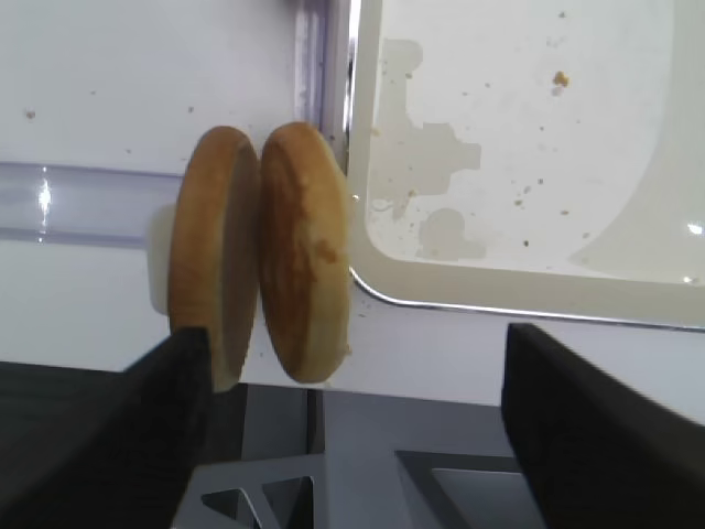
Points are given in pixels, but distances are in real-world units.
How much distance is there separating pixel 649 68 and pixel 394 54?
9.8 cm

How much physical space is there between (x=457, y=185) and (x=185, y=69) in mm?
120

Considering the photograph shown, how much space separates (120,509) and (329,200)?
9.5cm

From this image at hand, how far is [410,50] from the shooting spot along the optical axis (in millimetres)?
210

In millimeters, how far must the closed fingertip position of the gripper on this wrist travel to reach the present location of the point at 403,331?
132

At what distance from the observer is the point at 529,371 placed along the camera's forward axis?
10.4 cm

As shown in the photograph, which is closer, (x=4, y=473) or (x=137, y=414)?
(x=4, y=473)

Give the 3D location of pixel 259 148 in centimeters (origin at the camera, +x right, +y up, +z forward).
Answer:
(-3.9, 3.8, 22.5)

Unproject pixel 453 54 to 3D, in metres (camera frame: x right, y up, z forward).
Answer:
(0.039, 0.071, 0.210)

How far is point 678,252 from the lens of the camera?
0.758 feet

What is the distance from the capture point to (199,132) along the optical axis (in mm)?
223

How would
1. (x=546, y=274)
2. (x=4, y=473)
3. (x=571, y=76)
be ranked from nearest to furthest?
(x=4, y=473) < (x=571, y=76) < (x=546, y=274)

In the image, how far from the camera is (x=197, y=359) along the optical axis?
4.35 inches

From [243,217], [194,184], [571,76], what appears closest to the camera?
[194,184]

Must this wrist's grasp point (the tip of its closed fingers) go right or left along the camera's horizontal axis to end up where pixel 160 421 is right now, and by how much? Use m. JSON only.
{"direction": "left", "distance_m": 0.034}

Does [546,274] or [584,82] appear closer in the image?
[584,82]

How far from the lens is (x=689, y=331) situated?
22.1cm

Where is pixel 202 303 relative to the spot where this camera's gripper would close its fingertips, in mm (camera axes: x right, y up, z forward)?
(-42, 10, 25)

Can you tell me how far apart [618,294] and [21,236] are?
0.260 meters

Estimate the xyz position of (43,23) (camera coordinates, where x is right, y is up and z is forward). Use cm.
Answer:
(-12.1, 8.4, 21.2)

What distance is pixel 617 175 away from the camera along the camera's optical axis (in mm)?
222

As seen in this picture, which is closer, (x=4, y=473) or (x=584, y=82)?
(x=4, y=473)

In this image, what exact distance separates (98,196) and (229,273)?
0.109m

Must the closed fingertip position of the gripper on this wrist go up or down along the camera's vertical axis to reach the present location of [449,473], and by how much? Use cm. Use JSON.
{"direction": "down", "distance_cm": 17.7}

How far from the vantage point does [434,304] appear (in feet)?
0.710

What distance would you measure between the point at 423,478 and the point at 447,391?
232mm

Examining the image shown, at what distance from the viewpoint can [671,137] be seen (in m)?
0.216
